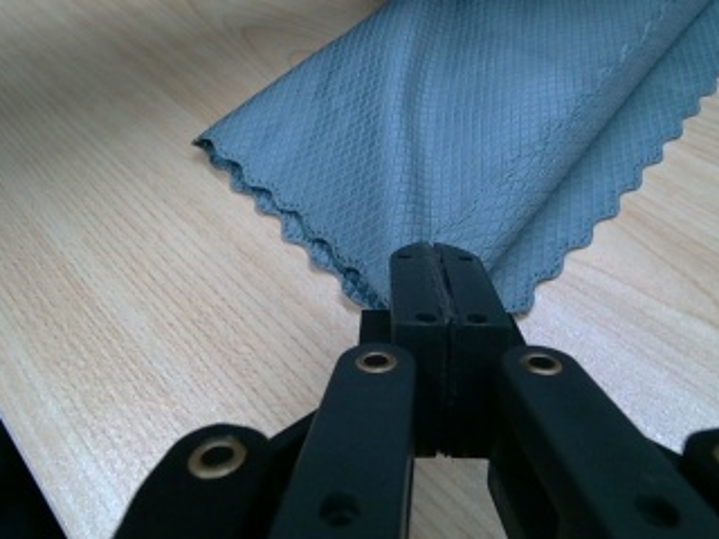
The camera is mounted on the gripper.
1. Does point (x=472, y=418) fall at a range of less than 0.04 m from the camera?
No
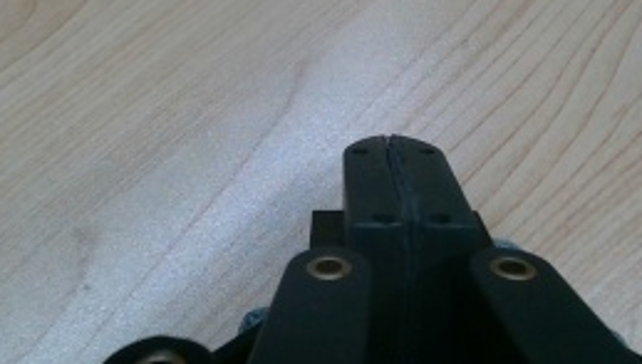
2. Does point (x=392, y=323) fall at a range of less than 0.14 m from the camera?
Yes
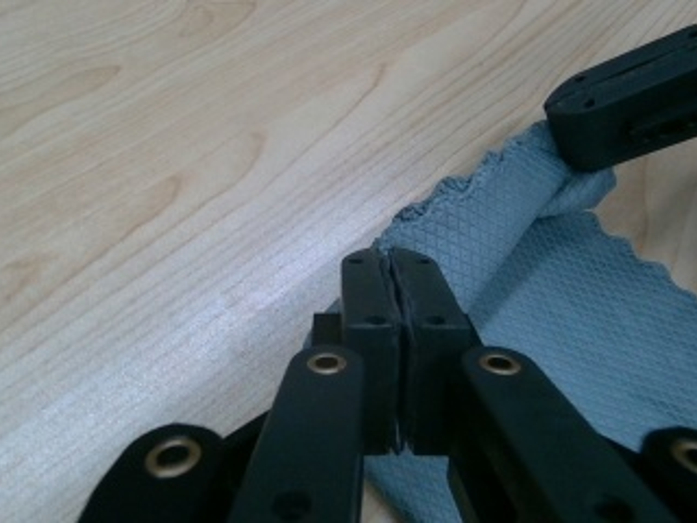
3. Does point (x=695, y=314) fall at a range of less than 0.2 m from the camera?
Yes
